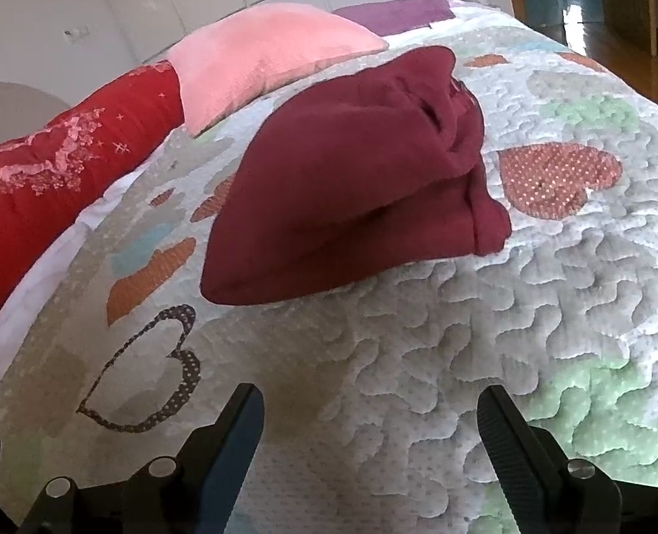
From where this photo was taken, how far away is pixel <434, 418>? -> It's about 0.151m away.
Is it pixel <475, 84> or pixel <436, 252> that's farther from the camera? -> It would be pixel <475, 84>.
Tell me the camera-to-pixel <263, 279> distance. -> 0.222m from the camera.
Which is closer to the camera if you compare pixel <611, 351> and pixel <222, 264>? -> It looks like pixel <611, 351> is nearer.
